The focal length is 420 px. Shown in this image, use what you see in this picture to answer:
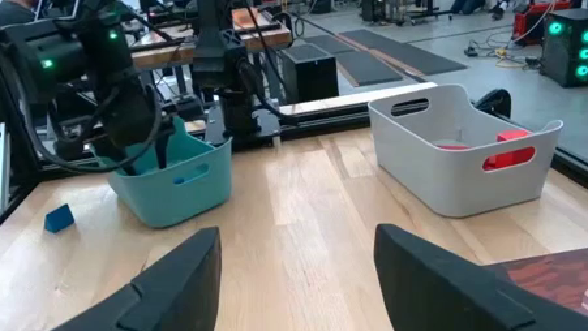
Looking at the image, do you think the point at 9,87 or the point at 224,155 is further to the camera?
the point at 9,87

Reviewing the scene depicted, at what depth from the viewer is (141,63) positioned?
5.831 feet

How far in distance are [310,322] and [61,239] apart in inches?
13.41

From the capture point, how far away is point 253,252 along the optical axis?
0.435 m

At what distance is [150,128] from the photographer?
0.465m

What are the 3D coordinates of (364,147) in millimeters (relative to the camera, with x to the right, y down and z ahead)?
(102, -26, 634)

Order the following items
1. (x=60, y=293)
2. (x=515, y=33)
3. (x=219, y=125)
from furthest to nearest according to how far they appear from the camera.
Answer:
(x=515, y=33), (x=219, y=125), (x=60, y=293)

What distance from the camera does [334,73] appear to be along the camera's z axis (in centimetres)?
247.4

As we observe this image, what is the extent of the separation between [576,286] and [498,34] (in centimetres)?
481.2

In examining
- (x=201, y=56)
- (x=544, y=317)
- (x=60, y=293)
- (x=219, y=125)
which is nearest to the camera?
(x=544, y=317)

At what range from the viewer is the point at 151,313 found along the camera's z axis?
0.060m

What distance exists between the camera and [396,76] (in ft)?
12.234

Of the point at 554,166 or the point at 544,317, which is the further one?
the point at 554,166

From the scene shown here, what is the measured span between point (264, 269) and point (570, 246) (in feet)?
0.906

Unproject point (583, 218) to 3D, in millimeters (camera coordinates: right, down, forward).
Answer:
(278, 51, 424)

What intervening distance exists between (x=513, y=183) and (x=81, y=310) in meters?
0.439

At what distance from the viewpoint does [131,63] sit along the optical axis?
17.85 inches

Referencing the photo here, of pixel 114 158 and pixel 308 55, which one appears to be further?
pixel 308 55

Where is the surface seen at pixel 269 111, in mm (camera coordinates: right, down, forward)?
(-46, -97, 755)

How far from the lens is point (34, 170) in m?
0.660

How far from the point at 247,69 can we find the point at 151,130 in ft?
0.748

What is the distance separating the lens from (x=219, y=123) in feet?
2.436

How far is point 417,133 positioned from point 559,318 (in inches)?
22.00
